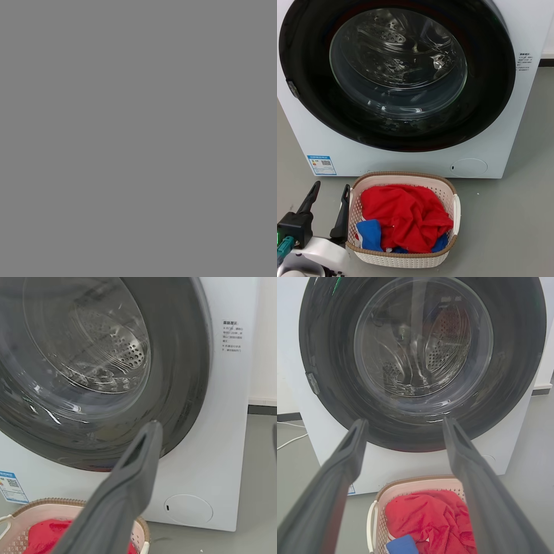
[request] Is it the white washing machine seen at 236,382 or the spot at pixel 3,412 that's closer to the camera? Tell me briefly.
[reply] The nearer one is the white washing machine seen at 236,382.
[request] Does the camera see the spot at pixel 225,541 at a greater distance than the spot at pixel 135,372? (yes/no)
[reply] Yes
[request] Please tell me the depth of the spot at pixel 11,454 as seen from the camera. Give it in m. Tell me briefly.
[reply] Maybe 0.719 metres.
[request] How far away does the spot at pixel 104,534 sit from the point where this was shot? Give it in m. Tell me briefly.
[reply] 0.073 metres or so.
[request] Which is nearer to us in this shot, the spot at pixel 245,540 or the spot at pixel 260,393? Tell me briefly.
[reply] It's the spot at pixel 245,540.
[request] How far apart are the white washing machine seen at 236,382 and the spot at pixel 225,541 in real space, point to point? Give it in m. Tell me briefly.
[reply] Around 0.417 metres, point to point.
